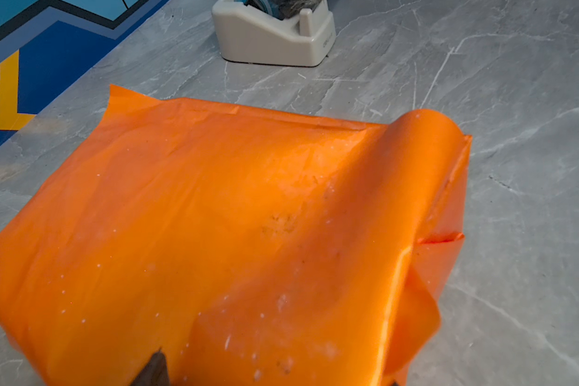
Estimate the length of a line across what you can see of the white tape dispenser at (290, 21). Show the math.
Real size ≈ 12.0 cm
Opposite edges: (211, 15), (334, 25)
Size in the image = √((334 - 211)² + (25 - 15)²) = 123 px
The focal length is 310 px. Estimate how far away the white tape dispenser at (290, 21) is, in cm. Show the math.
Depth = focal length · real size / size in the image = 310 · 12.0 / 123 = 30.2 cm
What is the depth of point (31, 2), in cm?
37.2
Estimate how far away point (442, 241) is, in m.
0.09
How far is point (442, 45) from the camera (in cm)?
27.2
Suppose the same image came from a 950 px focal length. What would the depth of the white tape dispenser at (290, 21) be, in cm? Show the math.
Depth = focal length · real size / size in the image = 950 · 12.0 / 123 = 92.7 cm
